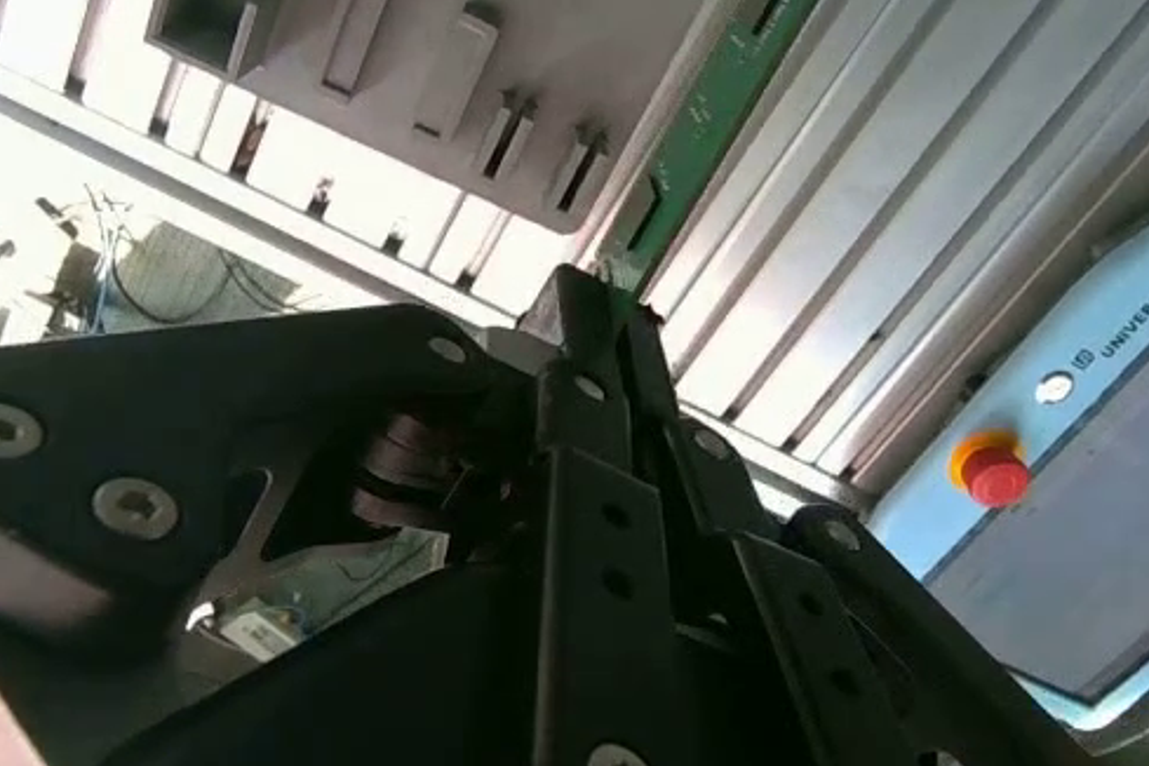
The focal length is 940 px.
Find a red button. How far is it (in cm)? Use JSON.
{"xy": [995, 473], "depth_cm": 44.4}
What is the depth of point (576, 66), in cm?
40.2
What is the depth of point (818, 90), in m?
0.41
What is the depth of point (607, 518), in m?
0.10
